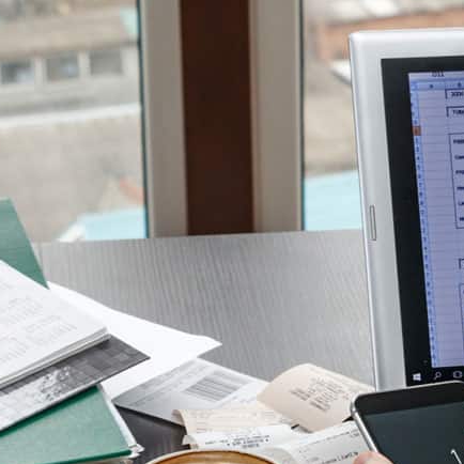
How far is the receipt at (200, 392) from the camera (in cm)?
176.1
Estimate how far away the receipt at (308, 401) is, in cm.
172.2
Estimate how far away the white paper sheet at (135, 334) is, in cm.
180.1
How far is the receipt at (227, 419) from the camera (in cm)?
171.0
